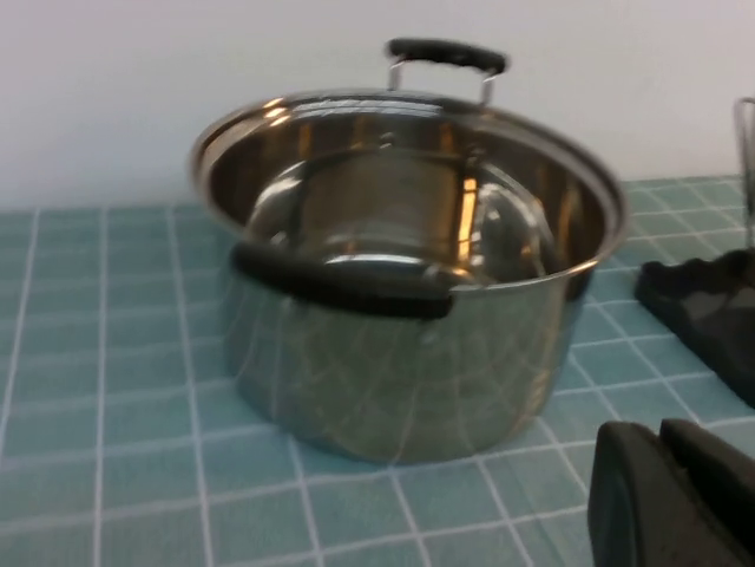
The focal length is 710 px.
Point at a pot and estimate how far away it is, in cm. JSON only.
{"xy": [415, 239], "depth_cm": 54.1}
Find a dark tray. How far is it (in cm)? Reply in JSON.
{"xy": [703, 300], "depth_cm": 54.4}
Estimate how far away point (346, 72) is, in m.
0.596
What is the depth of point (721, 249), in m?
0.626
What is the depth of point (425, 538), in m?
0.350
